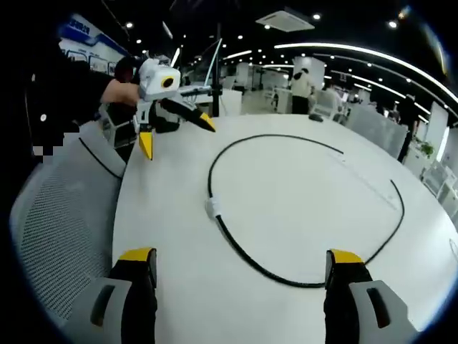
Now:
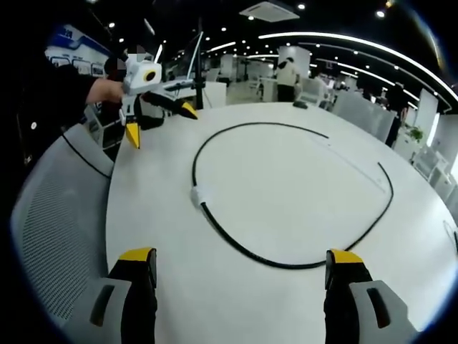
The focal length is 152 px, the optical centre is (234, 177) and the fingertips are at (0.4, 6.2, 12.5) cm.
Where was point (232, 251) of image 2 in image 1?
[242, 265]
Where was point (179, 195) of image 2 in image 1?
[193, 204]
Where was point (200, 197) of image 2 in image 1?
[216, 209]
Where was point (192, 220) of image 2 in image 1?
[205, 230]
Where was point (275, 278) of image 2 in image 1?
[279, 292]
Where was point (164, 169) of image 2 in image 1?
[178, 176]
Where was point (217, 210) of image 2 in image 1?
[233, 223]
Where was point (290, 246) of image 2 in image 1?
[299, 264]
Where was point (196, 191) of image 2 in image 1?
[211, 203]
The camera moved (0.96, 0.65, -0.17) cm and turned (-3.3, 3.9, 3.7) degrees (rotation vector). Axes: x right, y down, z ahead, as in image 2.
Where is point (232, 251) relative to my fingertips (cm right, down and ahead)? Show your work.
Match in image 1: (242, 265)
Lens distortion: too large to triangulate
Depth by eye ~ 16.9 cm
Right of the camera ~ -0.3 cm
Down from the camera ~ 9.0 cm
From the fingertips = (right, down, depth) - fingertips = (-0.3, 9.0, 16.9) - (0.4, 6.2, 12.5) = (-0.7, 2.8, 4.4) cm
Would the fingertips close on that exact spot? no
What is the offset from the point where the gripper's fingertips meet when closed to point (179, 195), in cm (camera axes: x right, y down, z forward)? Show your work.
Match in image 1: (193, 204)
Lens distortion: small
With the camera's turn undone = (193, 204) rotated by (3.3, -3.9, -3.7) degrees = (184, 198)
Parallax in x = 184 - 179 = 5 px, too small to triangulate
Depth by eye ~ 23.9 cm
Right of the camera ~ -9.3 cm
Down from the camera ~ 2.9 cm
From the fingertips = (right, down, depth) - fingertips = (-9.3, 2.9, 23.9) - (0.4, 6.2, 12.5) = (-9.7, -3.3, 11.4) cm
Would the fingertips close on that exact spot? no
